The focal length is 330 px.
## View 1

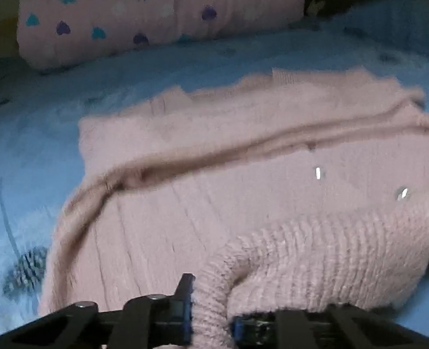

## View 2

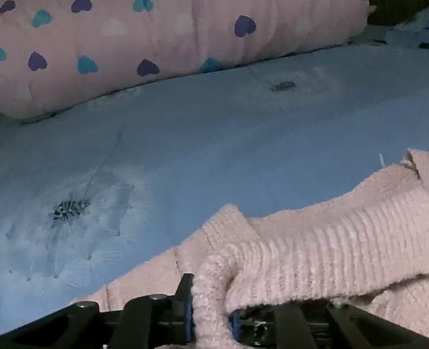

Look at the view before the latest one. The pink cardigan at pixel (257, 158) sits 30.9 cm from the camera.
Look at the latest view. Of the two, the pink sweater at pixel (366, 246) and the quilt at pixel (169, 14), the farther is the quilt.
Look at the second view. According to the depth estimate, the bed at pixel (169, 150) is 36.0 cm from the camera.
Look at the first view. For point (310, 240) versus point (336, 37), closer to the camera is point (310, 240).
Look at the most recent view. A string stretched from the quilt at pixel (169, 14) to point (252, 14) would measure 15.1 cm.
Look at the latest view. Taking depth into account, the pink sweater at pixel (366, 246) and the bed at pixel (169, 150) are 26.9 cm apart.
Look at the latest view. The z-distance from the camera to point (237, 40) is 58.8 cm.
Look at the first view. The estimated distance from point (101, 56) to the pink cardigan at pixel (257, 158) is 76.9 cm.
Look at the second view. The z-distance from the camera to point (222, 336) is 10.1 cm.
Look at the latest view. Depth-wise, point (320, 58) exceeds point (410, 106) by 25.4 cm.
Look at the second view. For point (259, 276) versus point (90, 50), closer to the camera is point (259, 276).
